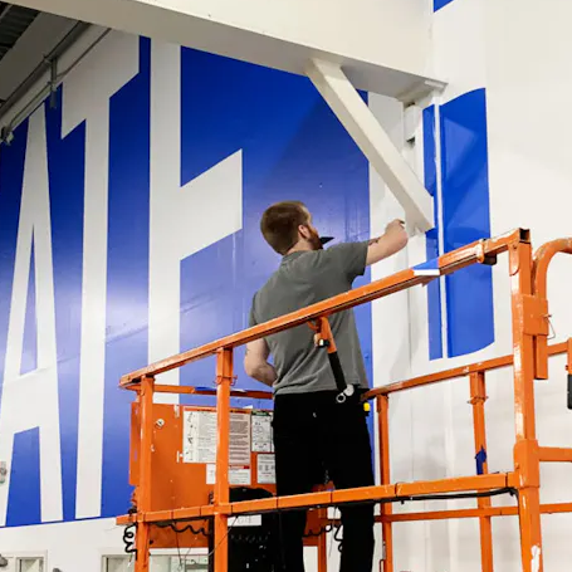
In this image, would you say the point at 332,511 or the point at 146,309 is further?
the point at 146,309

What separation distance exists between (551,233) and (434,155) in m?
1.01

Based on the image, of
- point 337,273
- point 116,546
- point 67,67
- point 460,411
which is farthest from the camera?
point 67,67

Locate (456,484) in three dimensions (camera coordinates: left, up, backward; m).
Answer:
(-0.43, -0.49, -2.64)

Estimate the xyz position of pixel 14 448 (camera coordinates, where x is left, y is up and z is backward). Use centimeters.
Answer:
(256, -154, -1032)

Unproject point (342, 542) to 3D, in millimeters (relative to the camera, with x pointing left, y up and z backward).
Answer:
(-199, -904, -3752)

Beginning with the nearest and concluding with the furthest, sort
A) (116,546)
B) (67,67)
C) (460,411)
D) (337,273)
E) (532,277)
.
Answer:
(532,277) < (337,273) < (460,411) < (116,546) < (67,67)

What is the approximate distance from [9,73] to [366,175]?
679 cm

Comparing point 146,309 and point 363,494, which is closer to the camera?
point 363,494

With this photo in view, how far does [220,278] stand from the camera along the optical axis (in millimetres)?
7135

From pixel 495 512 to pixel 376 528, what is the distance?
1.67m

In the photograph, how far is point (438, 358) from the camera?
206 inches

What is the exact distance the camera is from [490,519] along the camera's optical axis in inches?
180

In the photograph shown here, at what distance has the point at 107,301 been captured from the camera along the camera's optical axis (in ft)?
28.9

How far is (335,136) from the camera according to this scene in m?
6.20

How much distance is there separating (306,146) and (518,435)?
13.6 ft

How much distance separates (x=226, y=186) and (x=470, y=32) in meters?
2.34

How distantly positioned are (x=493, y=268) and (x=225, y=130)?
9.50 feet

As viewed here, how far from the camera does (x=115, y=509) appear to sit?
806 centimetres

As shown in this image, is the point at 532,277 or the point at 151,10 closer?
the point at 532,277

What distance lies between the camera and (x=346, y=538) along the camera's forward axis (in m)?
3.67

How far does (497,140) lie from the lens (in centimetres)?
507

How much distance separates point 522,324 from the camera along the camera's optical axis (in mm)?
2530
